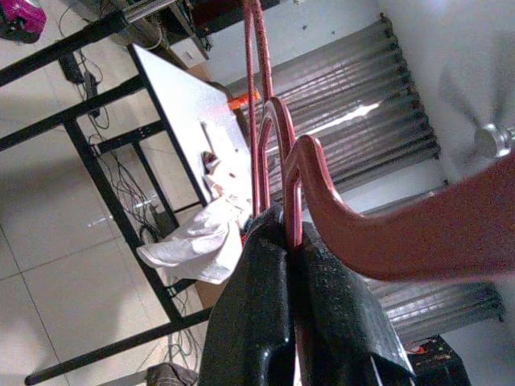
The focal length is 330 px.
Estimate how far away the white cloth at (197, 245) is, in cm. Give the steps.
True size: about 15.7 cm
Edges: (184, 224), (221, 282)
Size in the image = sqrt((221 - 184)^2 + (282 - 224)^2) = 69 px
Distance from the camera = focal length * true size / size in the image = 330 * 15.7 / 69 = 75.1 cm
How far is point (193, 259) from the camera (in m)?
0.73
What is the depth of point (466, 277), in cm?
6.7
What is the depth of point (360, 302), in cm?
6.3
